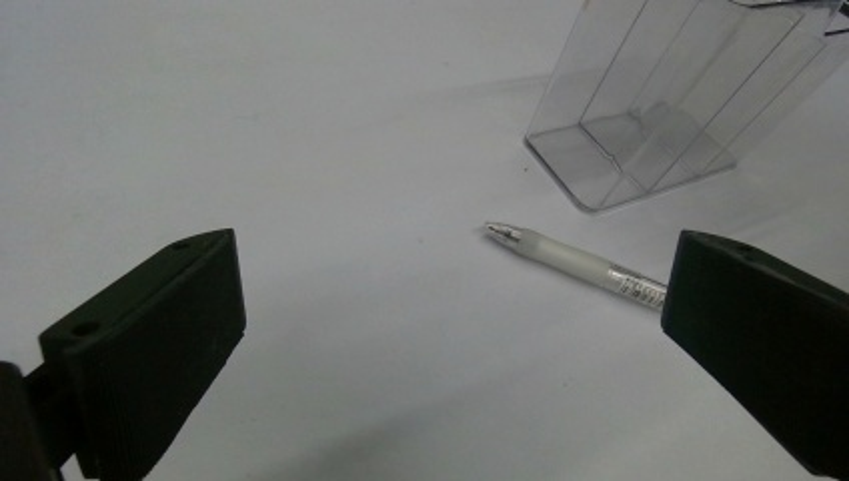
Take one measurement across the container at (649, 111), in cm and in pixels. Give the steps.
Real size ≈ 13.0 cm
Edges: (537, 106), (795, 106)
Apparent size = 795 - 537 = 258 px
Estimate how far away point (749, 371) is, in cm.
7.1
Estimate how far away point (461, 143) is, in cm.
23.0
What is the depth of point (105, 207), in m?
0.171
